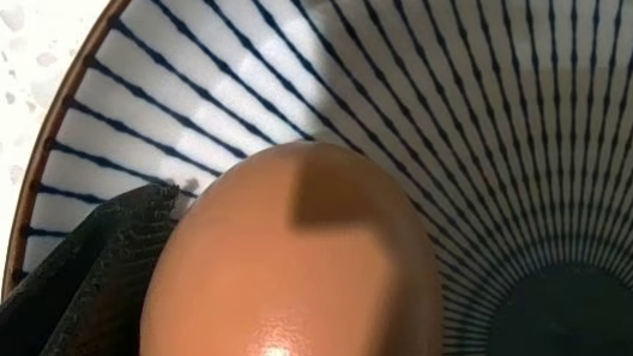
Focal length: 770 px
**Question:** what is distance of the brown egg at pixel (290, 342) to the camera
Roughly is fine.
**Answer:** 0.09 m.

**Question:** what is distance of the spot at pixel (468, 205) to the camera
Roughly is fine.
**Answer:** 0.15 m.

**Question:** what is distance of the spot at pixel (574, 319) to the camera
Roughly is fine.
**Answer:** 0.15 m.

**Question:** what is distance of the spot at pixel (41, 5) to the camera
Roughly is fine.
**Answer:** 0.15 m.

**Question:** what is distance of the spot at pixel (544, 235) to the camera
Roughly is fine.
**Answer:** 0.15 m.

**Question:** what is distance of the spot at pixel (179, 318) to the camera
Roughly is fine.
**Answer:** 0.10 m.

